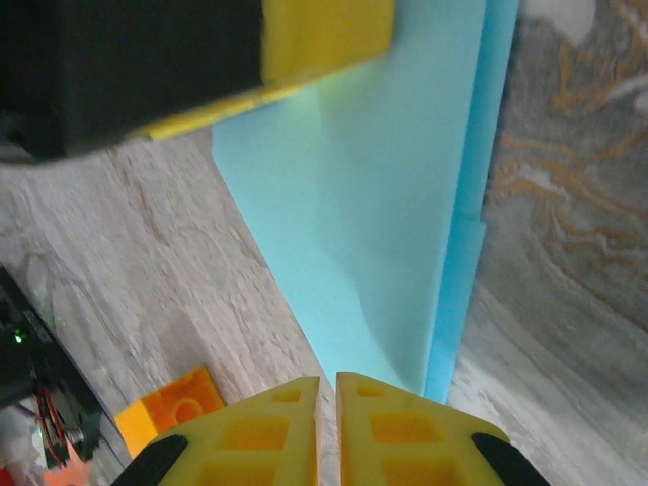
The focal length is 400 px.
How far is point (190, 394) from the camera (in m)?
0.174
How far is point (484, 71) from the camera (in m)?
0.084
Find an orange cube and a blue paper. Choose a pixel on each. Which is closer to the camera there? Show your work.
Orange cube: at (192, 397), depth ≈ 17.4 cm
Blue paper: at (340, 172), depth ≈ 11.3 cm
Compare the depths: 11.3 < 17.4
Closer to the camera: blue paper
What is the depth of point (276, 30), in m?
0.065
